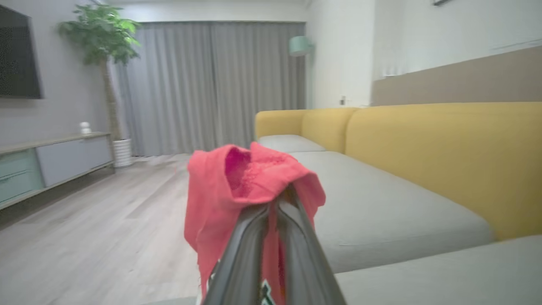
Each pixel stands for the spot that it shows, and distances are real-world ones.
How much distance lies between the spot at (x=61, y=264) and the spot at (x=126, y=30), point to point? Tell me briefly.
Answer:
Estimated: 280 cm.
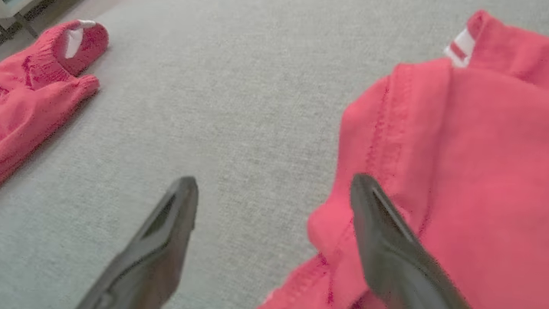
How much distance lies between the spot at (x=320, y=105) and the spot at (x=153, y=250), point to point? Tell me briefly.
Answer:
Estimated: 15 cm.
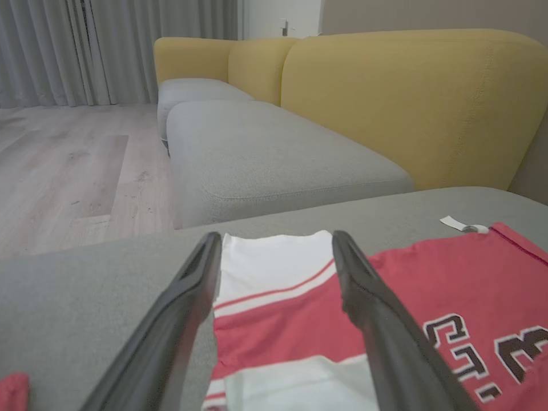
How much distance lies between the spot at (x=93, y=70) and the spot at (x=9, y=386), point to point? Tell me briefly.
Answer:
Estimated: 354 cm.
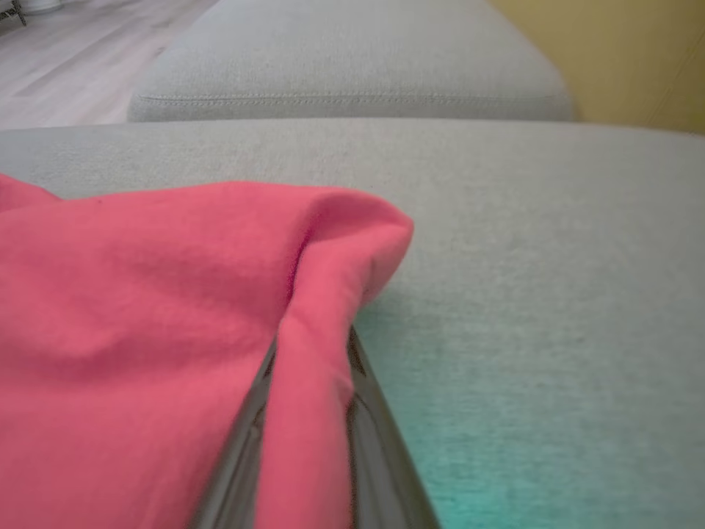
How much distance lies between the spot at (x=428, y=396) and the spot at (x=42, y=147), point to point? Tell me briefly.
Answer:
Estimated: 30 cm.
